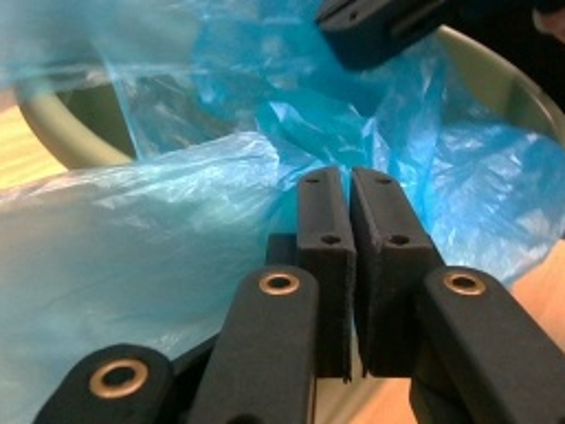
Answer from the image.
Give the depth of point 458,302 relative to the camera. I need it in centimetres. 7 centimetres
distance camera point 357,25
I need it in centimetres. 15 centimetres
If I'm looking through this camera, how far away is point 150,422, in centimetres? 5 centimetres
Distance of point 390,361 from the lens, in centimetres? 8 centimetres
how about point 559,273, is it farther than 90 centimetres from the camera no
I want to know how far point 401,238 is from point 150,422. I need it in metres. 0.05 metres
